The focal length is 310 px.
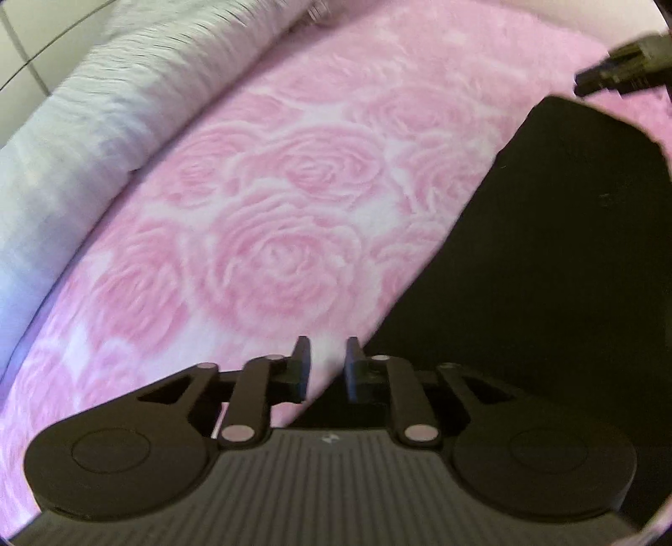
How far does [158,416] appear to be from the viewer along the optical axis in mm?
63

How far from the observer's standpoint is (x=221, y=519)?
4.0 centimetres

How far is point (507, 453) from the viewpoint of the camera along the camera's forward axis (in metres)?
0.052

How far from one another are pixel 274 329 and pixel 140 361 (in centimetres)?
11.7

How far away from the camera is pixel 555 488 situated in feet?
0.128

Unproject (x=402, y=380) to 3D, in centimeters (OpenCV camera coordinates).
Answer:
(1.9, 3.0, 8.6)

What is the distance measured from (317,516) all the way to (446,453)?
1.23 inches

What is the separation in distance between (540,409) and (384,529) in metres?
0.053

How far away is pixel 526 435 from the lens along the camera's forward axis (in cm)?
5.7

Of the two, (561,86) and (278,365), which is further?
(561,86)

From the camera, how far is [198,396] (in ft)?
0.245

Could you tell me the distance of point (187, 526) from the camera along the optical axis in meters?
0.036

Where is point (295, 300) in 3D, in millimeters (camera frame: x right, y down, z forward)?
(-28, 16, 215)

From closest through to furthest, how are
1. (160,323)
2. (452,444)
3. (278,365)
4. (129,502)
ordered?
(129,502), (452,444), (278,365), (160,323)

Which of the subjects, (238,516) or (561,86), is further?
(561,86)

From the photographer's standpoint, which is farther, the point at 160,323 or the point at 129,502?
the point at 160,323

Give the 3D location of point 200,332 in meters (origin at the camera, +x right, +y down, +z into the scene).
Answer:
(-0.100, 0.040, 0.214)

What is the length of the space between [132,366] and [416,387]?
22.8 cm

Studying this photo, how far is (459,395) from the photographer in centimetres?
7.5

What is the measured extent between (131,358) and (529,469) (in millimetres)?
264

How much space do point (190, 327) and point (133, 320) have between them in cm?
6.1

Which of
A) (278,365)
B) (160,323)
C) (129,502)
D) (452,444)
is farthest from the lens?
(160,323)

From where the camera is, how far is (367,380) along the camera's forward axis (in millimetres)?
97
